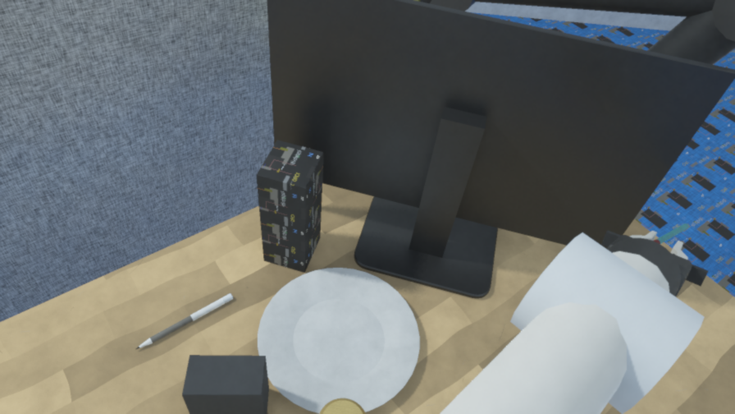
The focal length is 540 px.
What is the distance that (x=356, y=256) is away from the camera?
2.807 feet

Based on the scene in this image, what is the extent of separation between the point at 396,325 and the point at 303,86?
1.177 feet

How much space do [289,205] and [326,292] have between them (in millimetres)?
158

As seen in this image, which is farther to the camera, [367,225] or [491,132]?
[367,225]

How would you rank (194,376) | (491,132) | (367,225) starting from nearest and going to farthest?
(194,376) → (491,132) → (367,225)

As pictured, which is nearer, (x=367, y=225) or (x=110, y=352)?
(x=110, y=352)

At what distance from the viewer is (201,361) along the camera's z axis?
0.631 metres

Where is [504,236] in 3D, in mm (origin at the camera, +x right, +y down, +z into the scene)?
(234, 51, 923)

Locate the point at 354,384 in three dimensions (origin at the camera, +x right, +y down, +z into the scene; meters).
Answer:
(-0.017, 0.235, 0.723)

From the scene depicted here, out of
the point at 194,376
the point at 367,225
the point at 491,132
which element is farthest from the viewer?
the point at 367,225

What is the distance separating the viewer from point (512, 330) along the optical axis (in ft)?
2.642

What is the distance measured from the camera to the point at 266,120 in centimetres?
119.2

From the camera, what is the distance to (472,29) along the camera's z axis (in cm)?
60.7

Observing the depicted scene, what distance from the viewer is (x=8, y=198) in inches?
36.91

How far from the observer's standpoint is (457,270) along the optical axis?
85.6 centimetres

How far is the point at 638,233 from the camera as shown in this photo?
0.957 m

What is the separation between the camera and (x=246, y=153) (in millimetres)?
1222

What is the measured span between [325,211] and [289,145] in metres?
0.206

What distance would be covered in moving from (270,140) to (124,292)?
0.546 meters

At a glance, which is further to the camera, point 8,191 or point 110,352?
point 8,191

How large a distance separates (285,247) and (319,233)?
8.1cm

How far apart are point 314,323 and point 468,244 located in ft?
0.944

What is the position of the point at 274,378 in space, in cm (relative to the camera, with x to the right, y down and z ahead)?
(-12.2, 22.3, 70.9)
